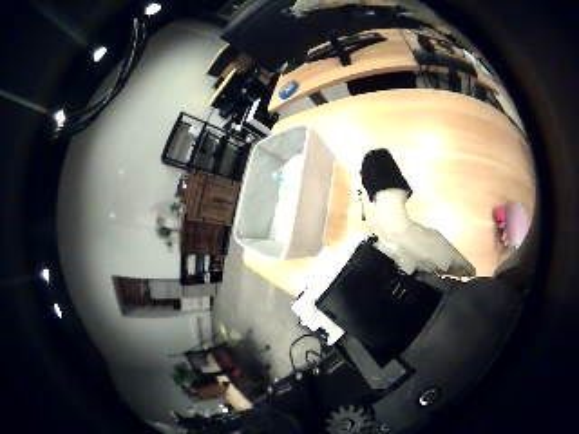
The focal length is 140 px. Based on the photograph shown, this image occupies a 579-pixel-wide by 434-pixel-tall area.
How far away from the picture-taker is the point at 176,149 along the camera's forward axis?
1.812 metres

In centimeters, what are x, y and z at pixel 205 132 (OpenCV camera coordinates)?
(-153.5, -151.2, 208.3)

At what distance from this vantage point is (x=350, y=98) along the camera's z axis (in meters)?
0.402

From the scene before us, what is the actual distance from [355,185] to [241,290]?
7.462 feet

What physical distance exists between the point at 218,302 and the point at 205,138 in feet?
11.200

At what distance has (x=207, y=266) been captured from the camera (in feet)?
7.438

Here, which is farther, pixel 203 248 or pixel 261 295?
pixel 203 248

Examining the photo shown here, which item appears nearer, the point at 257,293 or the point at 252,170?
the point at 252,170

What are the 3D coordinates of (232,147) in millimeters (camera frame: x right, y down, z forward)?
(-1174, -1416, 2628)

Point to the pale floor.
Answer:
(136, 181)

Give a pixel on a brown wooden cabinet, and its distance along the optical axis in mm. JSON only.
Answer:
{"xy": [208, 199], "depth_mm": 2065}

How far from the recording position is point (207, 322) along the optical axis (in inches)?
99.69

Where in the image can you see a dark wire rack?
(203, 145)

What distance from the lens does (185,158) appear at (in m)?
1.955

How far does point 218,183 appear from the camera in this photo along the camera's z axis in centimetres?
214.5

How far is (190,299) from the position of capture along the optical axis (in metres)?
2.352

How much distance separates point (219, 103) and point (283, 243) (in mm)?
2810

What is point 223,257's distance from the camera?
2.534 m

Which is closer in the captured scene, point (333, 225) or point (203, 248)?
point (333, 225)

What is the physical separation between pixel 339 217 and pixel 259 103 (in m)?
2.387
